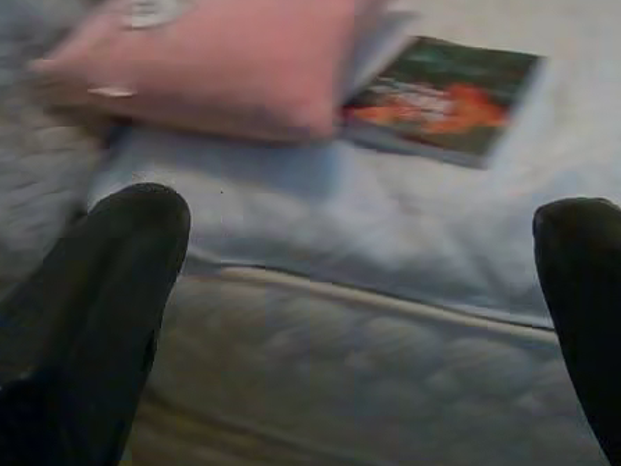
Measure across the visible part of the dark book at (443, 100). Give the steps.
Real size ≈ 14.5 cm
Edge pixels: (360, 87), (517, 113)
Size in the image = √((517 - 360)² + (113 - 87)²) = 159 px
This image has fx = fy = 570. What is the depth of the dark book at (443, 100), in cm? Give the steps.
Distance from the camera = focal length × real size / size in the image = 570 × 14.5 / 159 = 52.0 cm
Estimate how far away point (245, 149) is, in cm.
50.7
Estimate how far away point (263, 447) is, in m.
0.61
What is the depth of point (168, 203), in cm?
9.6
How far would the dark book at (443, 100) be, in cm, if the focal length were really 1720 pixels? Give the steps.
Distance from the camera = focal length × real size / size in the image = 1720 × 14.5 / 159 = 156.9 cm
